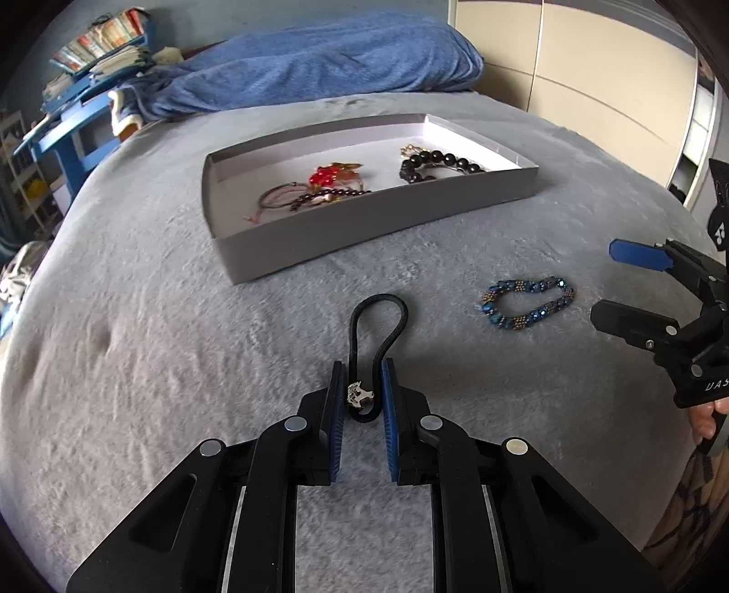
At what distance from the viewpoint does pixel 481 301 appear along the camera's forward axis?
0.488ft

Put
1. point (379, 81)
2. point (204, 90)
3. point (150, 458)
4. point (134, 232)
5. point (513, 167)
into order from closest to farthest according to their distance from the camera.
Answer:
point (150, 458), point (134, 232), point (513, 167), point (204, 90), point (379, 81)

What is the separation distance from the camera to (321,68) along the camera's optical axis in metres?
0.683

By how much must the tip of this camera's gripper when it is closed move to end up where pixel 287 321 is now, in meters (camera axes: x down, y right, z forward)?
(-0.025, -0.039, 0.010)

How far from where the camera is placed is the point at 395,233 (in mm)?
189

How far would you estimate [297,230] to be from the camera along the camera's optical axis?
148 mm

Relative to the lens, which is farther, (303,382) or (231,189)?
(231,189)

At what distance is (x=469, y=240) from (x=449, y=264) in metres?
0.034

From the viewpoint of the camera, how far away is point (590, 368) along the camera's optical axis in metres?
0.115

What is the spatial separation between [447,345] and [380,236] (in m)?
0.091

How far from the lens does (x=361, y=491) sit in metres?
0.087

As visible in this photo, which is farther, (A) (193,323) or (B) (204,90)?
(B) (204,90)

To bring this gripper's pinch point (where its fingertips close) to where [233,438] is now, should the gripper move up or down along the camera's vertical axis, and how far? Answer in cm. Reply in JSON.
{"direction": "down", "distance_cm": 2.3}

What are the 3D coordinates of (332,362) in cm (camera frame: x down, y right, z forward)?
(2.8, -1.4, 12.6)

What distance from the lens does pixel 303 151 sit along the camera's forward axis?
11.18 inches

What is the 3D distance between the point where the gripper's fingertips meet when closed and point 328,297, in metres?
0.047

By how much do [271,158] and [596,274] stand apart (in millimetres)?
337

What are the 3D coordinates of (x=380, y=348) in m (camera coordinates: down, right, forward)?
(0.021, 0.007, 0.129)

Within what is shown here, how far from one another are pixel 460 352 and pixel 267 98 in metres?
0.947

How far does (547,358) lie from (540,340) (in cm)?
1.2

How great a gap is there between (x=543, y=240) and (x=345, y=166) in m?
0.197

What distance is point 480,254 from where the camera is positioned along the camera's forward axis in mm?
176

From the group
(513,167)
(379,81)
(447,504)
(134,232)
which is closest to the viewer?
(447,504)

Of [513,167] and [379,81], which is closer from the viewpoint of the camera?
[513,167]

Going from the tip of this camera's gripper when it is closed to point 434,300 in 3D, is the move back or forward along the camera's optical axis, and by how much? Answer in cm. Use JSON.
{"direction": "forward", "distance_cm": 1.9}

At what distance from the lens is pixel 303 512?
8.0 cm

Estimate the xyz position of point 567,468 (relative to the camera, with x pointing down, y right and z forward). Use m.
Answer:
(0.073, 0.088, 0.082)
